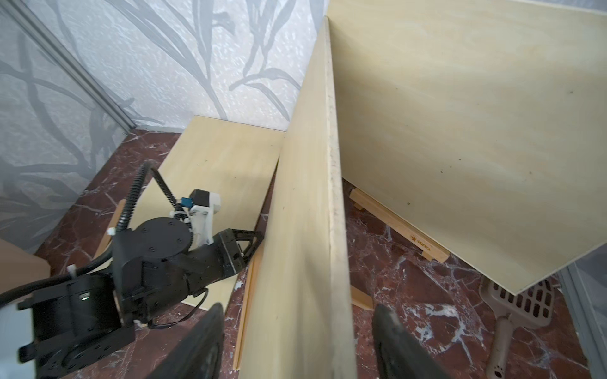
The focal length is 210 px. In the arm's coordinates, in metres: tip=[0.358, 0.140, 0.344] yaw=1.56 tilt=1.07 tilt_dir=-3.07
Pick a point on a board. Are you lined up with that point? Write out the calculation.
Board: at (471, 84)
Going straight down, the gripper lands at: (325, 338)
Gap right in the image: about 0.214 m
Gap up in the image: about 0.251 m
Image right, in the arm's axes = (cos(yaw), sin(yaw)) = (cos(1.56), sin(1.56)) = (0.011, 1.000)
Image up, in the arm's axes = (-sin(yaw), cos(yaw)) = (-1.000, 0.011)
Move = gap right * image right + gap up * image up = 0.214 * (0.011, 1.000) + 0.251 * (-1.000, 0.011) = (-0.249, 0.217) m
New position = tip + move = (0.358, 0.140) + (-0.249, 0.217) = (0.109, 0.357) m
Distance to move = sqrt((-0.249)^2 + 0.217^2) = 0.330 m
Lined up (within 0.02 m)? 0.330 >= 0.02, so no
